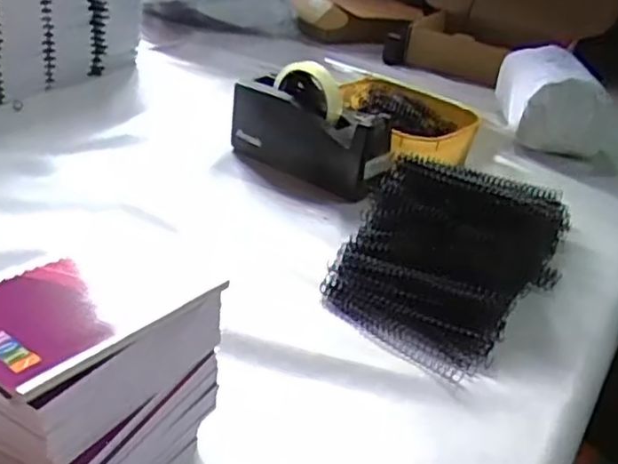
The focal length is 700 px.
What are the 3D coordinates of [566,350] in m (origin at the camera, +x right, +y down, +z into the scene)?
(0.223, 0.103, 0.614)

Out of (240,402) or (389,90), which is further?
(389,90)

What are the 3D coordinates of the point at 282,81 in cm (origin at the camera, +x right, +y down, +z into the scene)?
(-3.4, -19.3, 89.4)

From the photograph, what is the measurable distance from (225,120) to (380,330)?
1.830 feet

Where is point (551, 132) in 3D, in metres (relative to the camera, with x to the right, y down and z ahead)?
(0.351, -0.143, 1.023)

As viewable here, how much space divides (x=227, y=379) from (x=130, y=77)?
2.380 feet

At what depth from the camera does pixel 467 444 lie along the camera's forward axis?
507 millimetres

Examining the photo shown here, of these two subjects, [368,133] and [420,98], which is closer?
[368,133]

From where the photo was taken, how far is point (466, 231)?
0.658m

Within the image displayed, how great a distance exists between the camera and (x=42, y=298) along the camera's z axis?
352 mm

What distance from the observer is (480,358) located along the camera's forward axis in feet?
1.911

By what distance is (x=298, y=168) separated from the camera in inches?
33.58

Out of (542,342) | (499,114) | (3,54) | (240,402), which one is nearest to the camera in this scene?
(240,402)

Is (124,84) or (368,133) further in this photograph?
(124,84)

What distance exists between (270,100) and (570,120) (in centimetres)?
46.3

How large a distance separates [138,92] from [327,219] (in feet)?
1.551

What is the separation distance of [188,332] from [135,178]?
566 mm

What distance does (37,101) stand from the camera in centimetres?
99.1

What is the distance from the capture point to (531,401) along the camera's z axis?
549 mm

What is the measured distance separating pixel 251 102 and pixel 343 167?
5.86 inches

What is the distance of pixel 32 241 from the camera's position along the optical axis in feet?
2.152

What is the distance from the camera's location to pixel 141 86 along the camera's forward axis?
43.63 inches

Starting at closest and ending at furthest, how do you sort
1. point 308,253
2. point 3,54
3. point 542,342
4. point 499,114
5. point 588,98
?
1. point 542,342
2. point 308,253
3. point 3,54
4. point 588,98
5. point 499,114
